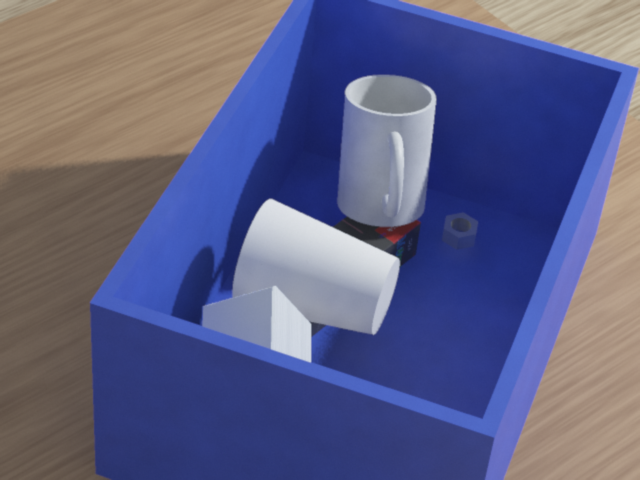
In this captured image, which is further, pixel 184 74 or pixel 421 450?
pixel 184 74

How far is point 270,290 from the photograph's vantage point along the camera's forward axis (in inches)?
42.86

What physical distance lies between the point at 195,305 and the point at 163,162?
0.196m

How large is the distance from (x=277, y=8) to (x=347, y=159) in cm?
32.4

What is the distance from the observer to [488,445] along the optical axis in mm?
993

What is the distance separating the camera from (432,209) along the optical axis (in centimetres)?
136.8

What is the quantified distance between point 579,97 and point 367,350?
0.248 metres

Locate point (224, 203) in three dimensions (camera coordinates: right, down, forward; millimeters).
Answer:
(-69, -26, 1224)

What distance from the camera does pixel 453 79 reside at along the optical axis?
130.3 centimetres

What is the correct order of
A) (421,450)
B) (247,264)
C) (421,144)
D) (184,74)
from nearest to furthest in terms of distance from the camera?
(421,450) → (247,264) → (421,144) → (184,74)

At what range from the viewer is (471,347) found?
1263 millimetres

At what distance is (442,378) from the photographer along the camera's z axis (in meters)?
1.239

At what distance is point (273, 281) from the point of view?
117.1 cm

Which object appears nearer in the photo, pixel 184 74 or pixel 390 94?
pixel 390 94

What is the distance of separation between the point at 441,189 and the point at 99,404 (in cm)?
39.7

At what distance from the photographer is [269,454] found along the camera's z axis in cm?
107.4

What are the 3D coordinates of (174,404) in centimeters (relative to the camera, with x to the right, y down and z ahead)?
(-9.2, 10.4, 107.6)

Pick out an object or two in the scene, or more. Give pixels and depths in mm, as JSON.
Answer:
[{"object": "cup", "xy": [316, 269], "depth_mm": 1166}, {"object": "nut", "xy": [461, 225], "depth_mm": 1349}]
